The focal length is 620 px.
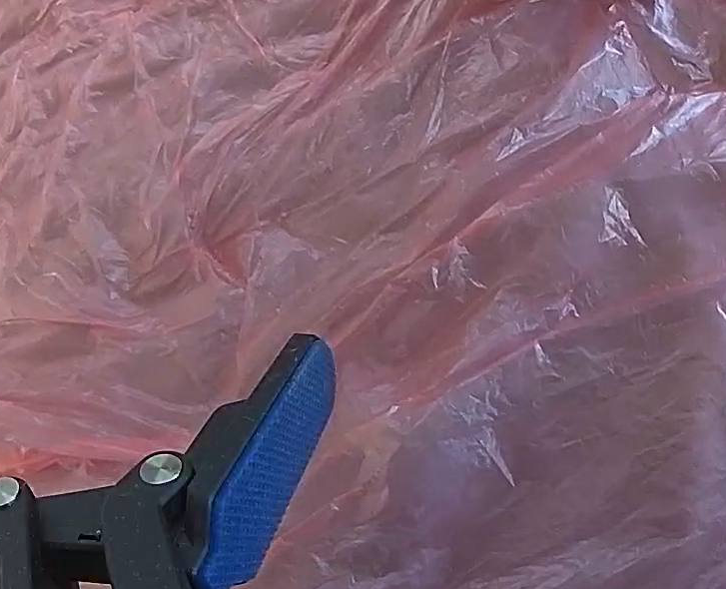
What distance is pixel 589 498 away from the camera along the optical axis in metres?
0.145

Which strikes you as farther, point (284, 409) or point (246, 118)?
point (246, 118)

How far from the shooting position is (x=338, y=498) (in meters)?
0.162

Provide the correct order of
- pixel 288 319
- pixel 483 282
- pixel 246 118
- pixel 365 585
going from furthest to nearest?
pixel 246 118
pixel 288 319
pixel 483 282
pixel 365 585

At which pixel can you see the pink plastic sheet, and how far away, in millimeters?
[350, 144], 219 millimeters

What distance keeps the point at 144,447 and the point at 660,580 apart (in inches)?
6.36

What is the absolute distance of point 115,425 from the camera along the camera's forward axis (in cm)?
20.4

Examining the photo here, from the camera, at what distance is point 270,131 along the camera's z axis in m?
0.235

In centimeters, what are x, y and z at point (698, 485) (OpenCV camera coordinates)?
(8.2, 5.4, 13.7)

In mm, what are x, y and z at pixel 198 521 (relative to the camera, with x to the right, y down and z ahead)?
(-24, 31, 78)

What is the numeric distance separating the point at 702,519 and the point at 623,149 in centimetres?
11.6

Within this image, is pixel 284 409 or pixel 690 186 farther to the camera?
pixel 690 186

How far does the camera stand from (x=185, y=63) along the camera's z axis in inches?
10.56

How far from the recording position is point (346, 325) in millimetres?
189

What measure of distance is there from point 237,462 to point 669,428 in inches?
4.46

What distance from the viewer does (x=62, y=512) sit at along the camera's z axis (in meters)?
0.082

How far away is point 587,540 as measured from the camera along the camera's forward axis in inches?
5.58

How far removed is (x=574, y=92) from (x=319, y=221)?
99mm
